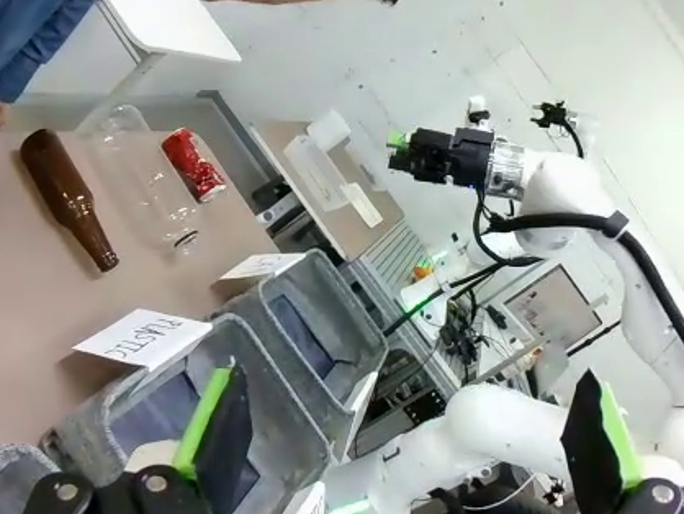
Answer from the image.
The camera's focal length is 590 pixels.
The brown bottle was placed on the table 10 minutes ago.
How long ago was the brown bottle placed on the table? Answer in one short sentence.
The brown bottle was placed on the table 10 minutes ago.
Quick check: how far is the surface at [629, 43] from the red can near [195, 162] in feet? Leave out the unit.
9.0
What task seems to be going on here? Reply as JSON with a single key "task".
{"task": "sorting recyclables into labelled bins"}
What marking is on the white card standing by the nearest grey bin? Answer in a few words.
The handwritten word "PLASTIC"
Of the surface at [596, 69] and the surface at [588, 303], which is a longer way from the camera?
surface at [596, 69]
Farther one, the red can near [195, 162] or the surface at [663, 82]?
surface at [663, 82]
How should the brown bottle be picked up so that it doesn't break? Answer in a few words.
Grip its body gently but firmly
